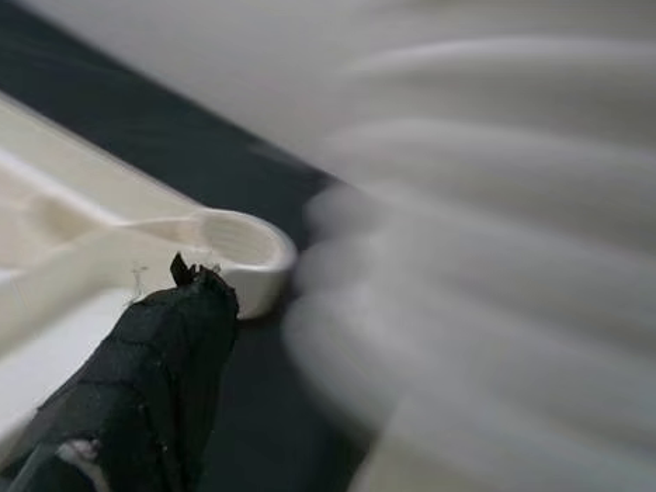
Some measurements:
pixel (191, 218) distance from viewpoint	31 cm.
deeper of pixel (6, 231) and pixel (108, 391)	Pixel (6, 231).
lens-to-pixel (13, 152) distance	33 cm.
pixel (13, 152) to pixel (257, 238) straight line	14 cm.
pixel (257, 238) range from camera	33 cm.
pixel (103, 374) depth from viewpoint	7 cm.
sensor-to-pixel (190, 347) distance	8 cm.
